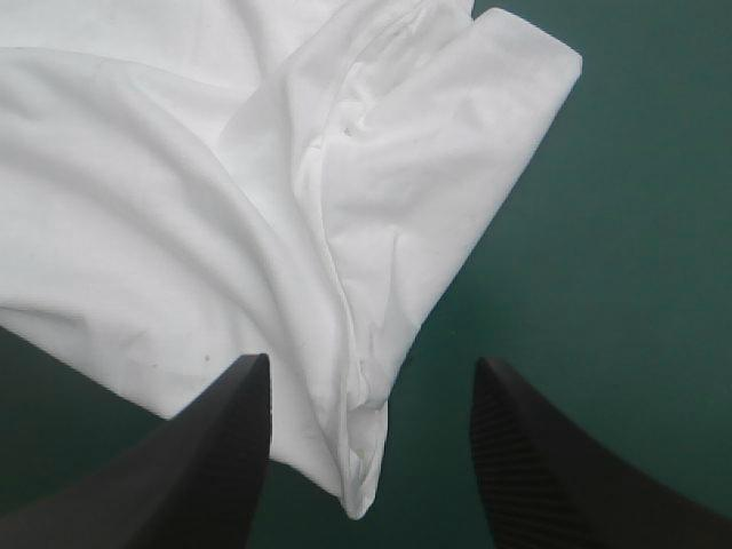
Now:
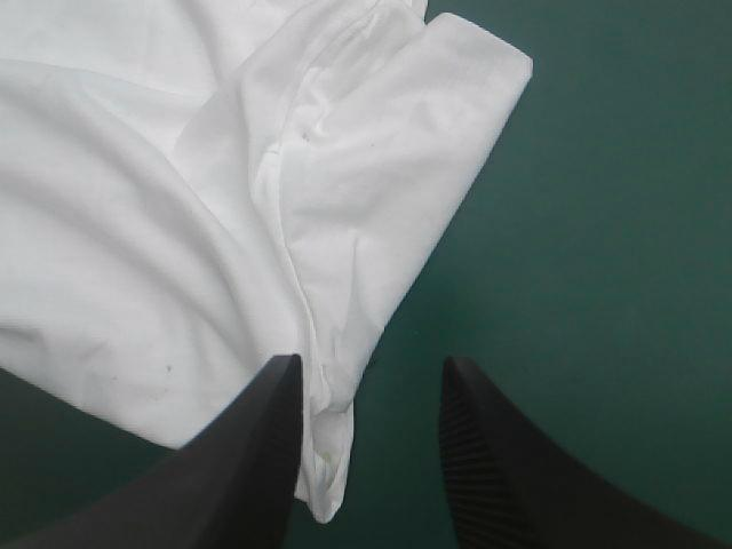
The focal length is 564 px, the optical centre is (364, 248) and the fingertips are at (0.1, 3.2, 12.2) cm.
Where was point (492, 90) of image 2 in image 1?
[540, 87]
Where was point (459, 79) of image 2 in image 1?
[505, 76]
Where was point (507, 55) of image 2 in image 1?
[556, 52]
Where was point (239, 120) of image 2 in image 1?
[283, 114]
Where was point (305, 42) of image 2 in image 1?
[351, 37]
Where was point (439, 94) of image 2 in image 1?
[485, 91]
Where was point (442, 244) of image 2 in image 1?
[482, 243]
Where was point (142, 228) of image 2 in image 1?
[184, 219]
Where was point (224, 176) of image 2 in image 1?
[267, 170]
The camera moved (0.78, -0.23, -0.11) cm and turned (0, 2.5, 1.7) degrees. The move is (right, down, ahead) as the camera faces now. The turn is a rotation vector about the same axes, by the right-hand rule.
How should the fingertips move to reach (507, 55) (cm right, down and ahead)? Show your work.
In image 1: (556, 52)
Lens distortion: small
With the camera's turn undone = (556, 52) rotated by (0, -2.5, -1.7) degrees = (523, 49)
Disparity in x = 523 − 507 = 16 px
Pixels from centre = 523 − 364 = 159 px
Depth = (focal length × move right − pixels from centre × move ahead) ÷ disparity = (564 × 0.78 − 159 × (-0.11)) ÷ 16 = (439.92 − (-17.49)) ÷ 16 = 457.41 ÷ 16 = 28.6 cm
Right of the camera = (x − centre x) × depth ÷ focal length = (507 − 364) × 28.6 ÷ 564 = 7.3 cm
Down from the camera = (y − centre y) × depth ÷ focal length = (55 − 248) × 28.6 ÷ 564 = -9.8 cm
Offset = (right, down, depth) − fingertips = (7.3, -9.8, 28.6) − (0.1, 3.2, 12.2) = (7.2, -13.0, 16.4) cm
Would closing now pinch that exact spot? no
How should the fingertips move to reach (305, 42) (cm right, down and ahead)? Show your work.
In image 1: (351, 37)
Lens distortion: small
With the camera's turn undone = (351, 37) rotated by (0, -2.5, -1.7) degrees = (320, 37)
Disparity in x = 320 − 305 = 15 px
Pixels from centre = 320 − 364 = -44 px
Depth = (focal length × move right − pixels from centre × move ahead) ÷ disparity = (564 × 0.78 − (-44) × (-0.11)) ÷ 15 = (439.92 − 4.84) ÷ 15 = 435.08 ÷ 15 = 29.0 cm
Right of the camera = (x − centre x) × depth ÷ focal length = (305 − 364) × 29.0 ÷ 564 = -3.0 cm
Down from the camera = (y − centre y) × depth ÷ focal length = (42 − 248) × 29.0 ÷ 564 = -10.6 cm
Offset = (right, down, depth) − fingertips = (-3.0, -10.6, 29.0) − (0.1, 3.2, 12.2) = (-3.1, -13.8, 16.8) cm
Would closing now pinch that exact spot? no
